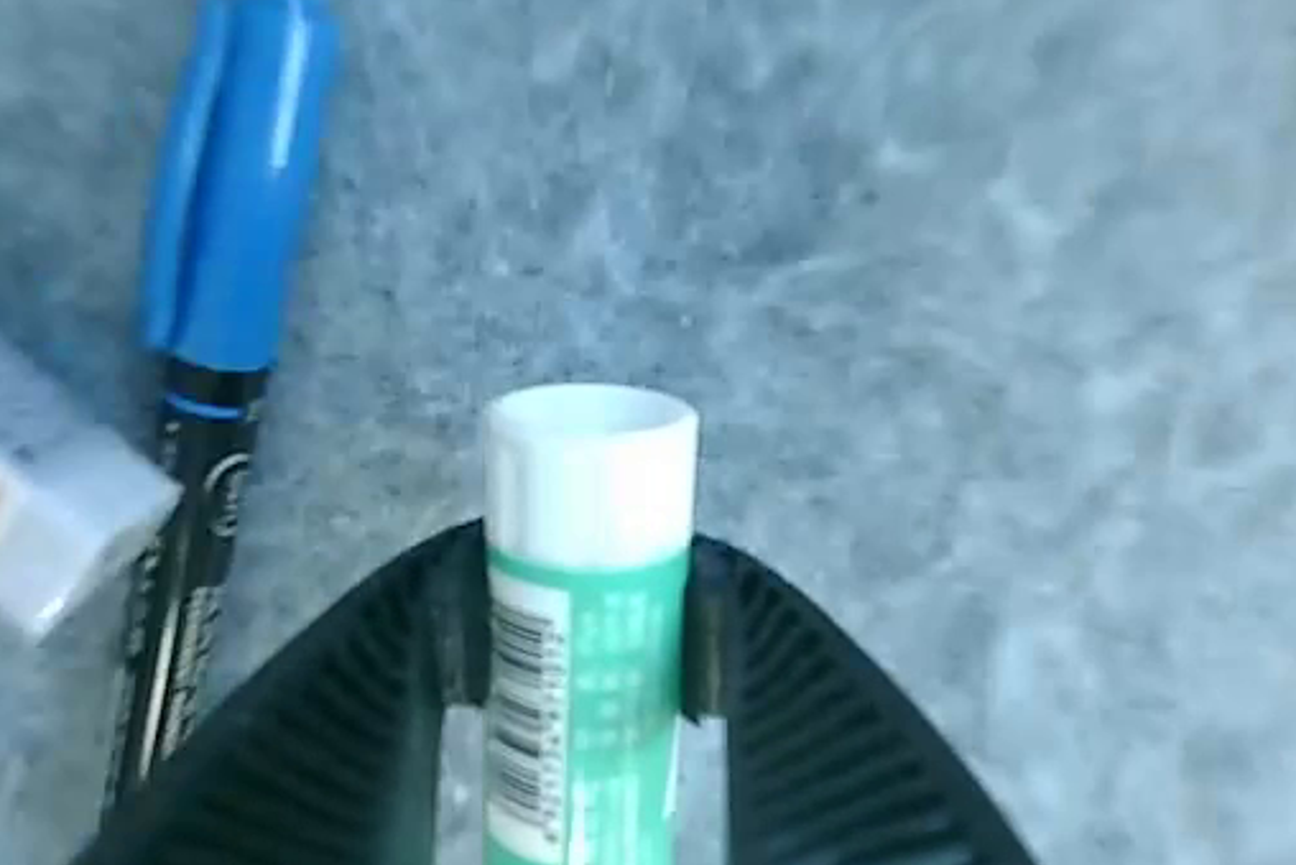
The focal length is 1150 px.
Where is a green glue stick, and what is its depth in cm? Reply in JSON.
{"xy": [590, 463], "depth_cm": 10.7}
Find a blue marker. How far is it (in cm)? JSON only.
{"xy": [243, 126], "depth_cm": 11.9}
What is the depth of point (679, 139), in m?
0.129
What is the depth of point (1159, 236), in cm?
13.6
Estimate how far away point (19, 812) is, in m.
0.151
